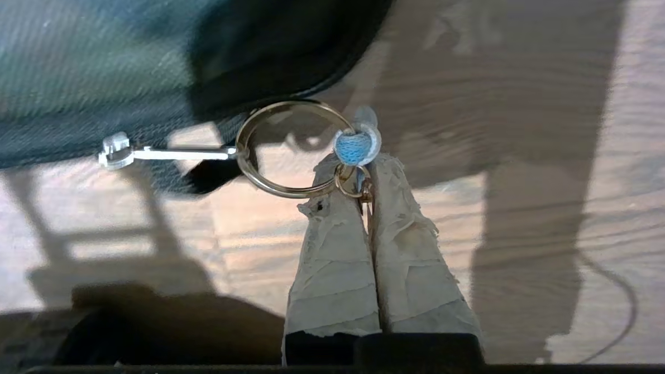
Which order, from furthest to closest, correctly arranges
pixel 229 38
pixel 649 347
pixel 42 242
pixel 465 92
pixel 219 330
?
pixel 649 347 → pixel 219 330 → pixel 42 242 → pixel 465 92 → pixel 229 38

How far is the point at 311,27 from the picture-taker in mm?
223

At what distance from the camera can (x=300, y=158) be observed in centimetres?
27.7

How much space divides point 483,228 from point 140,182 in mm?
294

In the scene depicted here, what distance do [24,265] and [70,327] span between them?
7.2 centimetres

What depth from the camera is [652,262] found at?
366mm

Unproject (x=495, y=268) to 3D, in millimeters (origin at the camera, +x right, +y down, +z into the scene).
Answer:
(162, 81, 361)

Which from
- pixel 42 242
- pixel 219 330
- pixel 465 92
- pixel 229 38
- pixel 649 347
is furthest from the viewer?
pixel 649 347

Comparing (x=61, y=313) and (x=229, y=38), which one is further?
(x=61, y=313)

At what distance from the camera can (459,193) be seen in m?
0.304

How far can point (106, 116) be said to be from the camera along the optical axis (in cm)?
24.8

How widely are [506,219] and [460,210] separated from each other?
0.151 feet

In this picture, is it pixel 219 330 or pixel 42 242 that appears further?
pixel 219 330

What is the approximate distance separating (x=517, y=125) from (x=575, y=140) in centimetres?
5.3

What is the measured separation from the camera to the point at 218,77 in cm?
23.7

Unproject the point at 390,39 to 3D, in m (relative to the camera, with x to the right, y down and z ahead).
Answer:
(0.037, -0.095, 0.232)

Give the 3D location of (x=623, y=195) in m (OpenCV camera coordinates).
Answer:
(0.255, 0.007, 0.315)

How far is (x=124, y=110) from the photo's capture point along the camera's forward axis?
247 mm

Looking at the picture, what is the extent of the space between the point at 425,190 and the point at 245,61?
6.72 inches

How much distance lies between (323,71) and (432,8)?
78mm

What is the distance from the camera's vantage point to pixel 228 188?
11.33 inches

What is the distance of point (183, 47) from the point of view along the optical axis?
0.730 ft

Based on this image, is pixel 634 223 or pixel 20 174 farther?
pixel 634 223
